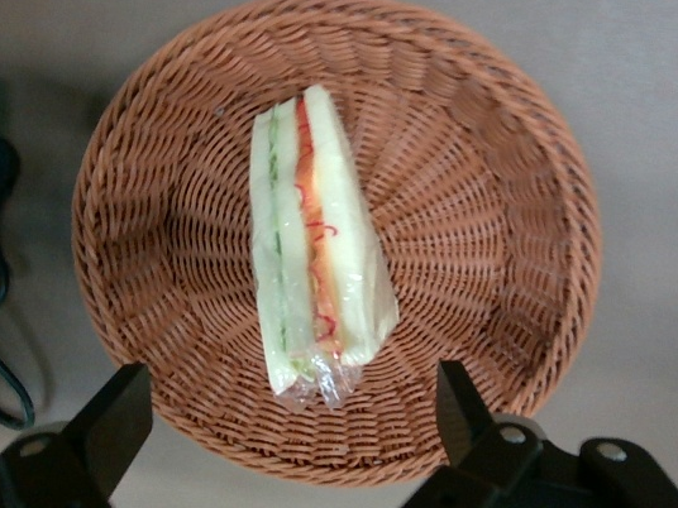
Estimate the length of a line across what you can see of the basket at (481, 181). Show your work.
Actual size ≈ 28.8 cm
Edge pixels: (114, 360), (555, 111)
Apparent size = √((555 − 114)² + (360 − 111)²) = 506 px
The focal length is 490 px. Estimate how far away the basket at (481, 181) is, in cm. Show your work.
Distance from the camera = focal length × actual size ÷ apparent size = 490 × 28.8 ÷ 506 = 27.9 cm
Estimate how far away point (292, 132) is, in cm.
25.7
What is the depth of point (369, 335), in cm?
20.7
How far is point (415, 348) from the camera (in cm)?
32.5
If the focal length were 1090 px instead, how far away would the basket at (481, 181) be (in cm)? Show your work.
Distance from the camera = focal length × actual size ÷ apparent size = 1090 × 28.8 ÷ 506 = 62.0 cm
